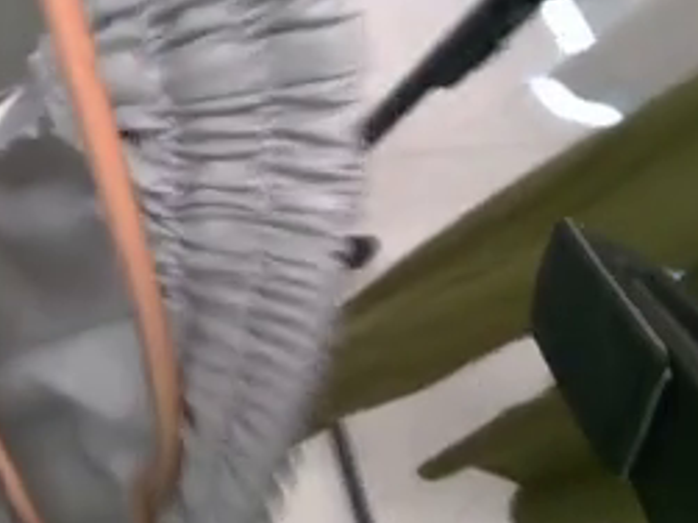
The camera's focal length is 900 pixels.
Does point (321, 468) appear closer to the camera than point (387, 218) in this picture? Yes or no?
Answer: Yes.
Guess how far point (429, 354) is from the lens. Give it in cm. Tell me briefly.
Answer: That's 57.4 centimetres.
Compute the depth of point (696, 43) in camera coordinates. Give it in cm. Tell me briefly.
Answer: Maybe 137.7 centimetres.
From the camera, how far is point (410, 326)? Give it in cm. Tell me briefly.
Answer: 57.5 centimetres from the camera.
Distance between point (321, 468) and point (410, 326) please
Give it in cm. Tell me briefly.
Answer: The distance is about 56.5 centimetres.
